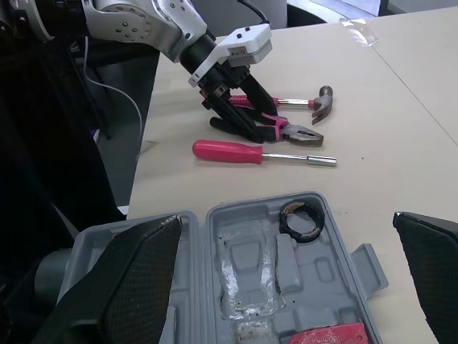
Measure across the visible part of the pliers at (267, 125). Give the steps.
True size ≈ 3.7 cm
Opposite edges: (263, 141), (271, 115)
Apparent size = √((271 − 263)² + (141 − 115)²) = 27 px
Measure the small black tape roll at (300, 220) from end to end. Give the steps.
True size ≈ 4.5 cm
Opposite edges: (281, 210), (321, 232)
Apparent size = √((321 − 281)² + (232 − 210)²) = 46 px
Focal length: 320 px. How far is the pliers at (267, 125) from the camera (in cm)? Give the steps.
Distance = focal length × true size ÷ apparent size = 320 × 3.7 ÷ 27 = 43.9 cm
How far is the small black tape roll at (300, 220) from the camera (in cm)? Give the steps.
Distance = focal length × true size ÷ apparent size = 320 × 4.5 ÷ 46 = 31.3 cm
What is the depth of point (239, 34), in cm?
36.2
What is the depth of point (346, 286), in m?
0.276
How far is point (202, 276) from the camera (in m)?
0.288
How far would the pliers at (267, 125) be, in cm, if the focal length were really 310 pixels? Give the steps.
Distance = focal length × true size ÷ apparent size = 310 × 3.7 ÷ 27 = 42.5 cm
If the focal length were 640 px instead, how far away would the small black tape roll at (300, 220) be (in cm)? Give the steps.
Distance = focal length × true size ÷ apparent size = 640 × 4.5 ÷ 46 = 62.6 cm
